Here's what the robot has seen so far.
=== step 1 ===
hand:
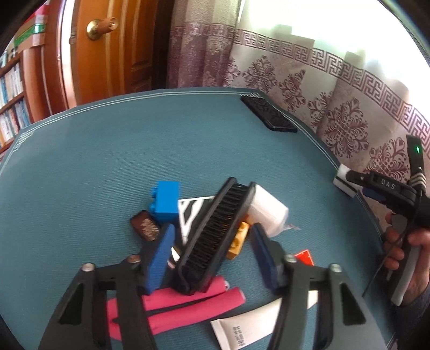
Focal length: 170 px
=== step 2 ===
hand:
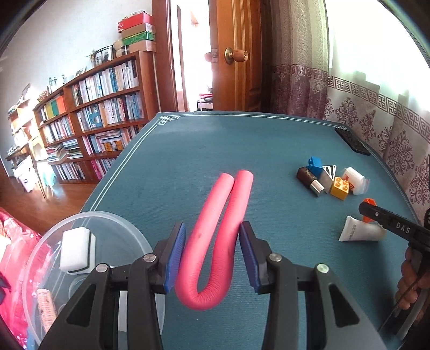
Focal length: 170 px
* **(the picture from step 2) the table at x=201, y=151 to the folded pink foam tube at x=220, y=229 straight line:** 25 centimetres.
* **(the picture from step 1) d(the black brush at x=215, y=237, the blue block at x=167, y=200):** 5 centimetres.
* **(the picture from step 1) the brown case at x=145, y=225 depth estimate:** 13 centimetres.
